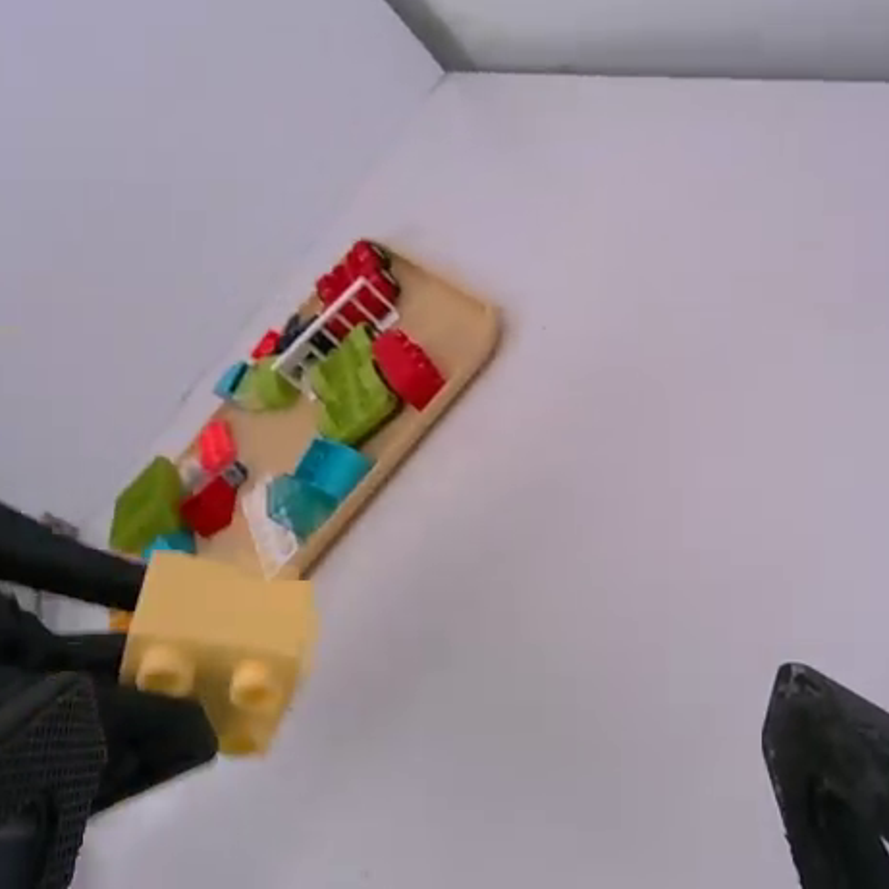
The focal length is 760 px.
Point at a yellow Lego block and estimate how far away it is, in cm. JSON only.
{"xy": [218, 637], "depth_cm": 13.1}
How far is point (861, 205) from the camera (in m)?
0.337
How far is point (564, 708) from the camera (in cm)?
30.5
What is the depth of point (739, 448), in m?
0.313
